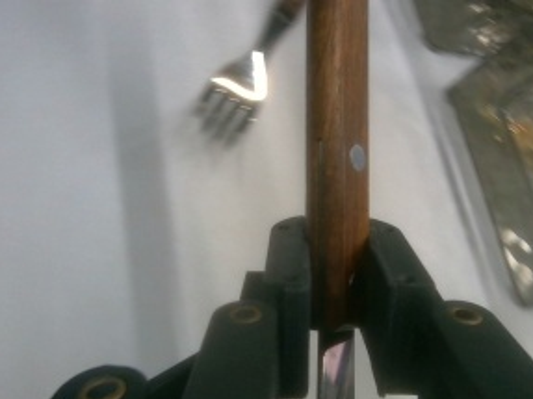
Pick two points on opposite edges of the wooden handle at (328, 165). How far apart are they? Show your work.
Real size ≈ 1.3 cm
Edges: (307, 165), (368, 165)
Size in the image = 368 − 307 = 61 px
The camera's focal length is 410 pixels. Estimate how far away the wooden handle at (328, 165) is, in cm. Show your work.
Depth = focal length × real size / size in the image = 410 × 1.3 / 61 = 8.7 cm
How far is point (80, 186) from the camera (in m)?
0.142
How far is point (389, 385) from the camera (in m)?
0.072
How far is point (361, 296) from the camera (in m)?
0.082
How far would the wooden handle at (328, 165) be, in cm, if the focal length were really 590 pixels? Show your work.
Depth = focal length × real size / size in the image = 590 × 1.3 / 61 = 12.6 cm
